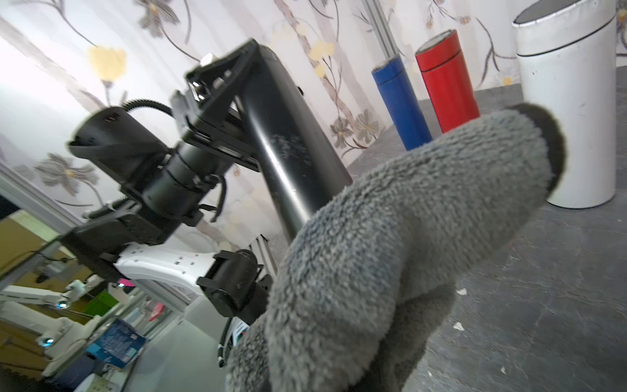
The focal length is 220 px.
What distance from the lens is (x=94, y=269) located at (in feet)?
1.168

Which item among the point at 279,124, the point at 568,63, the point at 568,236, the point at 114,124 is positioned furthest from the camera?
the point at 568,236

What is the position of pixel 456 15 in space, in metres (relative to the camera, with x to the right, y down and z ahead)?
(0.373, -0.439, 0.560)

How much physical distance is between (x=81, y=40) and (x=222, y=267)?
59.4 cm

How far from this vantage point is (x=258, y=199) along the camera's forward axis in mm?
738

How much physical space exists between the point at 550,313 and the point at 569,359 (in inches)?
1.53

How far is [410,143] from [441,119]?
0.423 feet

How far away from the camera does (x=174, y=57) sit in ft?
1.894

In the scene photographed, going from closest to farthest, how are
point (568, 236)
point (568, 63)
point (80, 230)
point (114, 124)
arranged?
point (568, 63)
point (114, 124)
point (568, 236)
point (80, 230)

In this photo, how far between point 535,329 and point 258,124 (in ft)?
1.054

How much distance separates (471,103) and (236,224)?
67.6cm

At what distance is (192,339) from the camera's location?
21.84 inches

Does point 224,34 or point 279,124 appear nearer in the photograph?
point 279,124

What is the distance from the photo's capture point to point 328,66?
0.716 metres

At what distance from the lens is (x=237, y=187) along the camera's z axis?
27.83 inches

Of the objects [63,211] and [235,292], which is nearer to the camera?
[235,292]

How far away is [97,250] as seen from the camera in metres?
0.344

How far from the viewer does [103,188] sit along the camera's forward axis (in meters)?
0.587

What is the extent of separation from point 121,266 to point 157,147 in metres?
0.234

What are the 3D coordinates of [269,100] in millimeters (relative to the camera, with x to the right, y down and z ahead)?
(-34, -71, 176)

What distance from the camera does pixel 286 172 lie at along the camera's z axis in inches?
5.74

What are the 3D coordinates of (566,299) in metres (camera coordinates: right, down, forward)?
(0.256, 0.098, 0.221)

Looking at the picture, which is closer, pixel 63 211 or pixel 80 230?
pixel 80 230
